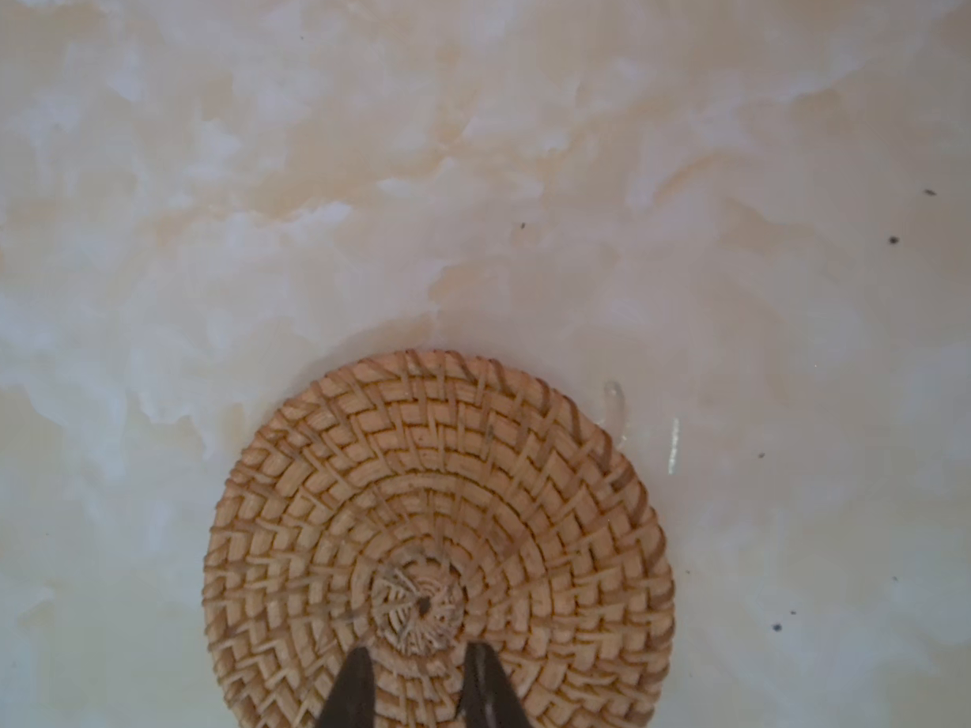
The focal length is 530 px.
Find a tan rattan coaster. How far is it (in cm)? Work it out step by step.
Location: (433, 513)
Endpoints: (220, 683), (652, 508)
Size in pixels = √((652 − 220)² + (683 − 508)²) = 466 px
True size ≈ 10.6 cm
Distance from the camera = focal length × true size ÷ size in pixels = 530 × 10.6 ÷ 466 = 12.1 cm
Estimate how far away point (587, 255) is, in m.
0.13
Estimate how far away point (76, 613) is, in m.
0.14
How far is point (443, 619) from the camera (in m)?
0.12
